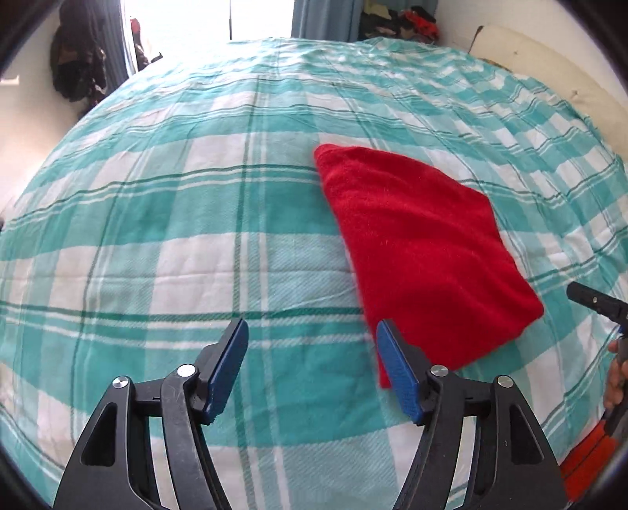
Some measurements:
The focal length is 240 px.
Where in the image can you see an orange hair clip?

This image doesn't seem to have an orange hair clip in it.

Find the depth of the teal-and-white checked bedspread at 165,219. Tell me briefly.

Approximately 21.2cm.

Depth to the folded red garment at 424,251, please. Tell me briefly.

That's 17.8cm.

